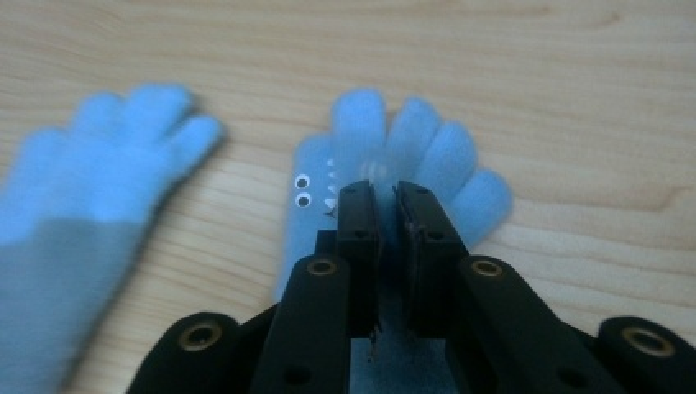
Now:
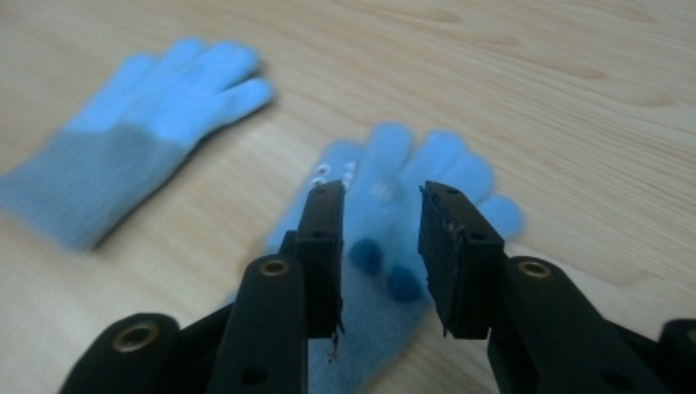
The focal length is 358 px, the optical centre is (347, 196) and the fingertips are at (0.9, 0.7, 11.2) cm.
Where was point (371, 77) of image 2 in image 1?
[322, 77]
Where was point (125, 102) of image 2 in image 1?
[43, 194]
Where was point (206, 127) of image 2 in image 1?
[156, 191]
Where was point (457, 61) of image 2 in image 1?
[405, 35]
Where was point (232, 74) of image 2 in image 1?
[166, 121]
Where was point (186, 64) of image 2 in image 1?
[106, 126]
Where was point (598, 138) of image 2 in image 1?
[573, 72]
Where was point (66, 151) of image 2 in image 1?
out of view
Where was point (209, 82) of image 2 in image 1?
[142, 139]
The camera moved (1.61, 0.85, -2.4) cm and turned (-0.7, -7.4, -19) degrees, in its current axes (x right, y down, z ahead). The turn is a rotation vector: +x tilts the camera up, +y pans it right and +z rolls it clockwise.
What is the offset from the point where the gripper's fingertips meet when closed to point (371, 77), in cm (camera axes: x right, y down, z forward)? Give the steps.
In image 1: (322, 77)
Lens distortion: small
With the camera's turn undone = (322, 77) rotated by (0.7, 7.4, 19) degrees = (409, 77)
Parallax in x = 409 - 371 = 38 px
Pixels from centre = 409 - 347 = 62 px
Depth = (focal length × move right - pixels from centre × move ahead) / parallax = (358 × 1.61 - 62 × (-2.4)) / 38 = (576.38 - (-148.8)) / 38 = 725.18 / 38 = 19.1 cm
Right of the camera = (x - centre x) × depth / focal length = (371 - 347) × 19.1 / 358 = 1.3 cm
Down from the camera = (y - centre y) × depth / focal length = (77 - 196) × 19.1 / 358 = -6.3 cm
From the fingertips = (right, down, depth) - fingertips = (1.3, -6.3, 19.1) - (0.9, 0.7, 11.2) = (0.4, -7.0, 7.9) cm
Would the fingertips close on that exact spot? no
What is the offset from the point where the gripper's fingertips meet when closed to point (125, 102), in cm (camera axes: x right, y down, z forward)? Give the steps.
In image 1: (43, 194)
Lens distortion: small
With the camera's turn undone = (43, 194) rotated by (0.7, 7.4, 19) degrees = (130, 107)
Parallax in x = 130 - 125 = 5 px, too small to triangulate
Estimated depth ≈ 17.8 cm
Right of the camera = (x - centre x) × depth / focal length = (125 - 347) × 17.8 / 358 = -11.0 cm
Down from the camera = (y - centre y) × depth / focal length = (102 - 196) × 17.8 / 358 = -4.7 cm
From the fingertips = (right, down, depth) - fingertips = (-11.0, -4.7, 17.8) - (0.9, 0.7, 11.2) = (-11.9, -5.4, 6.6) cm
Would the fingertips close on that exact spot? no
